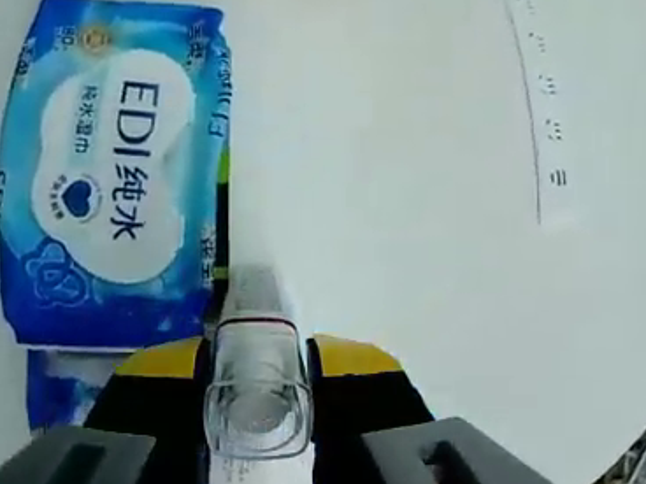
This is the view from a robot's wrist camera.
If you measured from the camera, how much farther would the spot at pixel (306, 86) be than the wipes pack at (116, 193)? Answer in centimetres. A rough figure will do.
6 centimetres
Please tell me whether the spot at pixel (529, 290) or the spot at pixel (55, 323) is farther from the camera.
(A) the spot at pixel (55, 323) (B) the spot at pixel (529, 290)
B
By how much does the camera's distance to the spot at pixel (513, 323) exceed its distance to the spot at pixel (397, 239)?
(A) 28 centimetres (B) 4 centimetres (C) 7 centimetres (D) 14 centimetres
B
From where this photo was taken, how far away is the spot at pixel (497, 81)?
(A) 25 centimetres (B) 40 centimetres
A
